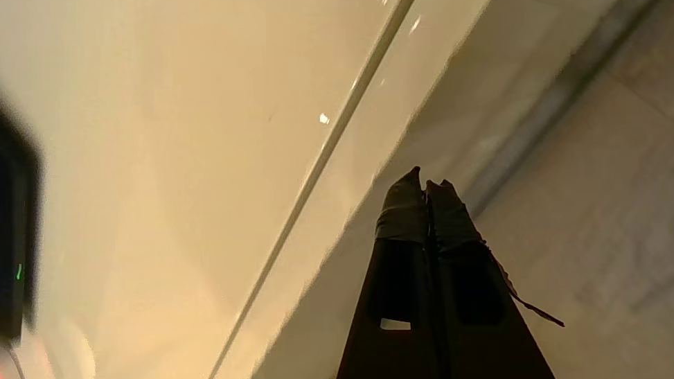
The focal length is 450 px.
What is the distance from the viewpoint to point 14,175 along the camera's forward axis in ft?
0.922

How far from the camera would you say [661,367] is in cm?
49.0

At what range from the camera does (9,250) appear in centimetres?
31.1

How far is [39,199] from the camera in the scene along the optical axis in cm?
28.3
